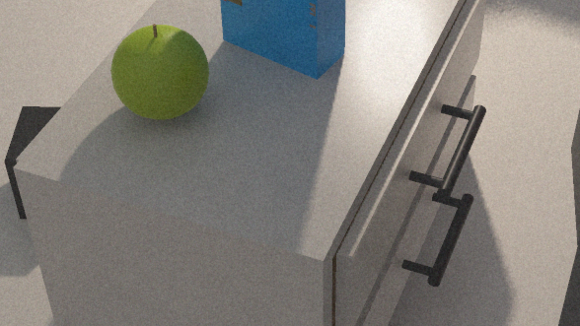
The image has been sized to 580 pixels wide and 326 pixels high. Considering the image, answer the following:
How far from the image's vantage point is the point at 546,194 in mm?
1046

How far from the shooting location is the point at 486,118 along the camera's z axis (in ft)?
3.701

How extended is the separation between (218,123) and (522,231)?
36.5 centimetres

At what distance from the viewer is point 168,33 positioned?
76.2 centimetres

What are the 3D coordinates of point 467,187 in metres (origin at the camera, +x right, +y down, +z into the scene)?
(0.175, 0.024, 1.055)

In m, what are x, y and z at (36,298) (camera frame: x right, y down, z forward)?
(-0.225, 0.121, 0.965)

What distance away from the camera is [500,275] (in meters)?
0.973

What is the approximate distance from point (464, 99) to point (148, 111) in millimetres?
349

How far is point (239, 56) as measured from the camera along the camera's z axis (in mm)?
845

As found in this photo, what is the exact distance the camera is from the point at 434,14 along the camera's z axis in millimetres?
882

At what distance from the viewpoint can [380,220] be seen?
76.8 cm

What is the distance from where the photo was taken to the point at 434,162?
933mm

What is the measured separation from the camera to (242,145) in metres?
0.771

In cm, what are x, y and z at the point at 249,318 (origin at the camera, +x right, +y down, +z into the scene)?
(-2.9, 11.1, 76.6)
